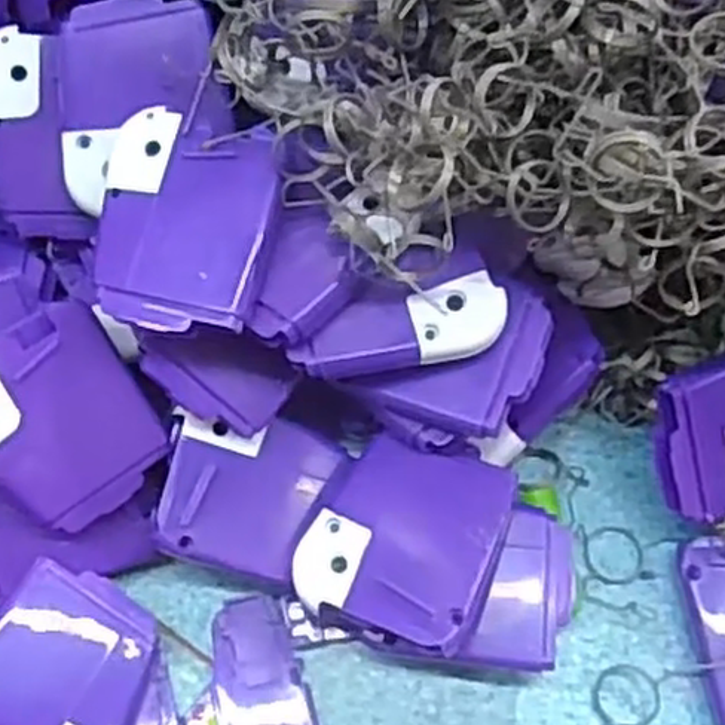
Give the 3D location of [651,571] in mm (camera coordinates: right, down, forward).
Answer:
(91, 65, 334)

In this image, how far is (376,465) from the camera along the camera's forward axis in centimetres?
31.2

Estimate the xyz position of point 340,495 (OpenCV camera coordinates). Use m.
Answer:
(-0.007, 0.040, 0.311)

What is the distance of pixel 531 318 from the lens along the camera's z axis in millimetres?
293

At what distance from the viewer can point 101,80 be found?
0.946 feet

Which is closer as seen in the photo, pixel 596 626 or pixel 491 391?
pixel 491 391

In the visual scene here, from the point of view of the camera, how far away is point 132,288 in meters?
0.270

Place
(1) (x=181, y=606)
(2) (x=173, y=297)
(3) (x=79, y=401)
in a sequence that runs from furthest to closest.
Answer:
1. (1) (x=181, y=606)
2. (3) (x=79, y=401)
3. (2) (x=173, y=297)

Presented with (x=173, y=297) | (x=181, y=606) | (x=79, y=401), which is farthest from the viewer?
(x=181, y=606)

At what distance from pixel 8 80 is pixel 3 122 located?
13mm

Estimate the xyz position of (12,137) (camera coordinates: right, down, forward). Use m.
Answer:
(-0.106, -0.068, 0.296)

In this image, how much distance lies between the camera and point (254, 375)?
0.302 m

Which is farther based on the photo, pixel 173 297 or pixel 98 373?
pixel 98 373

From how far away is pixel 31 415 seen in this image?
28.9 cm

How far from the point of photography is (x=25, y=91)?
11.61 inches

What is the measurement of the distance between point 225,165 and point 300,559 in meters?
0.117

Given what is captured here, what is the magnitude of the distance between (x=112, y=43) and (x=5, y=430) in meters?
0.117

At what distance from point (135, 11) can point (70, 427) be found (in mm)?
125

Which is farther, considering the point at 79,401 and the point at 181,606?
the point at 181,606

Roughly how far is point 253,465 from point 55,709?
0.088 m

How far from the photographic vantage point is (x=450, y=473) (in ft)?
1.003

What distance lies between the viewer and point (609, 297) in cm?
31.8
